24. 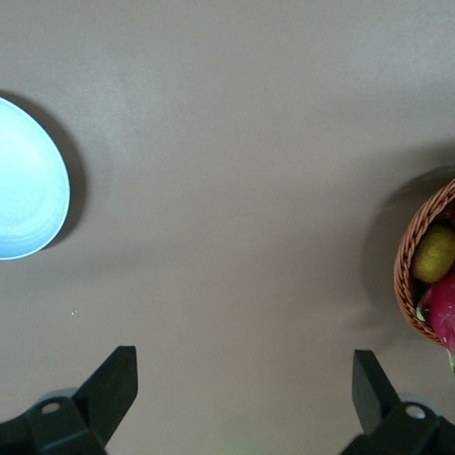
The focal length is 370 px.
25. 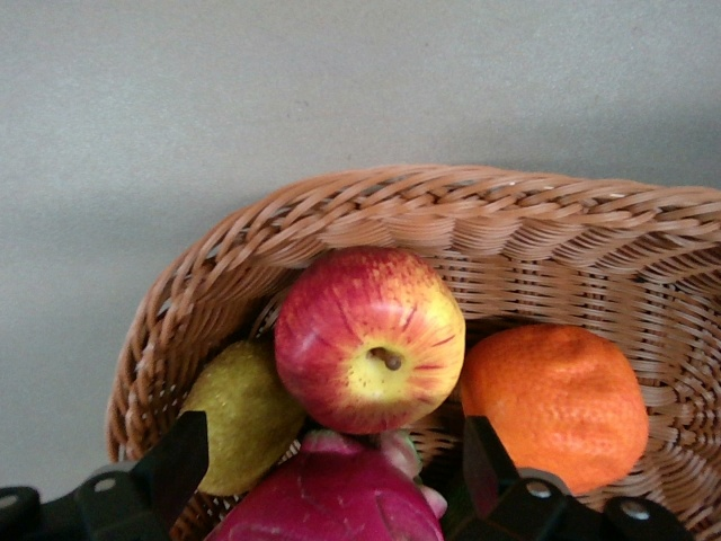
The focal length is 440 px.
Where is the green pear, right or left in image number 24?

right

